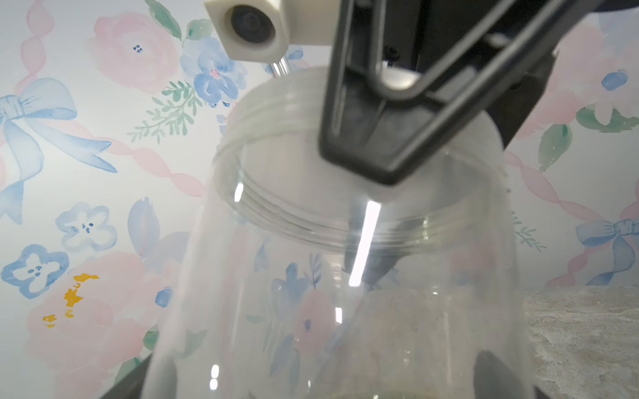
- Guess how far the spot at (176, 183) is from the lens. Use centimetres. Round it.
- 57 cm
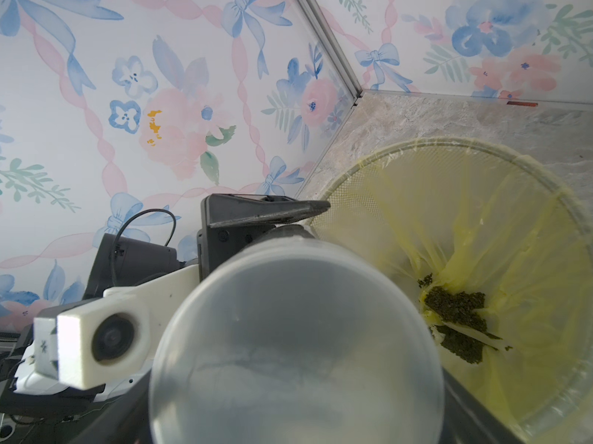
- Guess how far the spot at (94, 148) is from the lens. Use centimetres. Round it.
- 51 cm
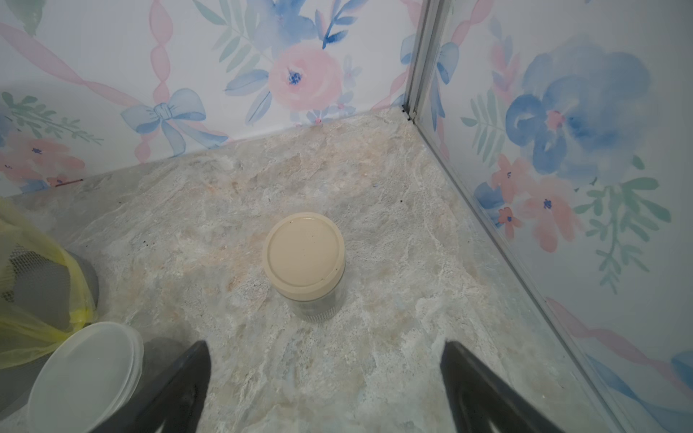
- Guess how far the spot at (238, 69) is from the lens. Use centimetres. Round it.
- 44 cm
